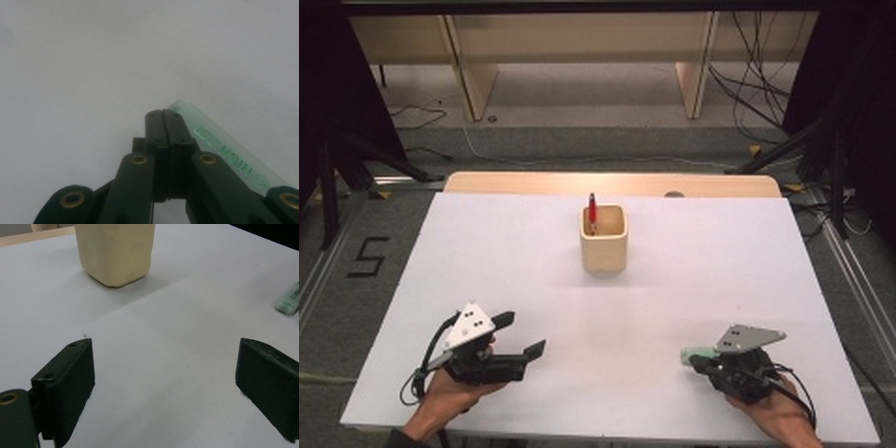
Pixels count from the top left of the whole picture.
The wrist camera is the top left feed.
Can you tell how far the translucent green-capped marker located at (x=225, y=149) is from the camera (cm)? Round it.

10 cm

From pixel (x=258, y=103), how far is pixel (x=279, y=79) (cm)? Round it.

3 cm

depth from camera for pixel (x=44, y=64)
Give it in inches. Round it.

7 in

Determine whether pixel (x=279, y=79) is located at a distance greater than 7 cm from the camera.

yes

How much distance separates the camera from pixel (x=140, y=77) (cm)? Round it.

16 cm

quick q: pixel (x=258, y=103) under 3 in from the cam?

no

